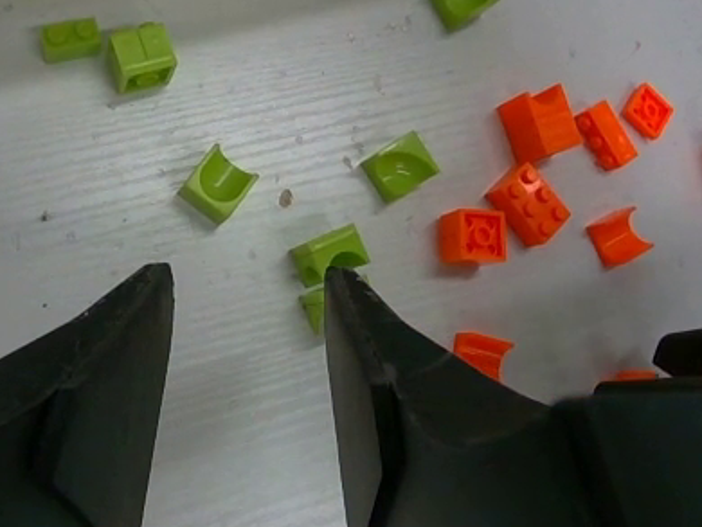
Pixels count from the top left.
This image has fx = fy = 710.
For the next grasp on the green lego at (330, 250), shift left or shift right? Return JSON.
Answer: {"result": "right"}
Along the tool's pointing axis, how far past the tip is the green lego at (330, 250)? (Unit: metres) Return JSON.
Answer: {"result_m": 0.035}
